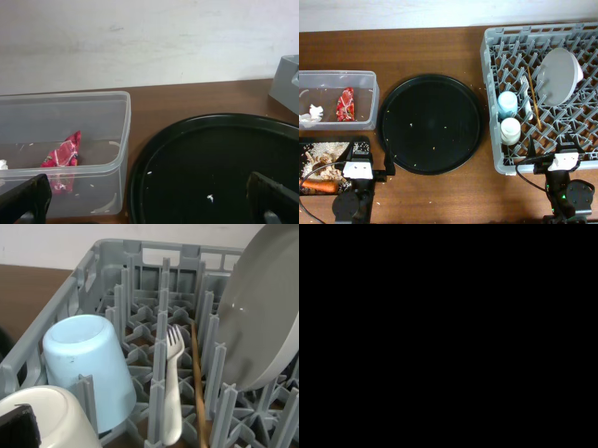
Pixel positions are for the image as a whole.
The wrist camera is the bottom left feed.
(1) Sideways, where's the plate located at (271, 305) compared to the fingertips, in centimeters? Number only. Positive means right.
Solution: 9.4
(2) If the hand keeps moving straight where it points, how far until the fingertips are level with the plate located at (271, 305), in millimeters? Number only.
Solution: 220
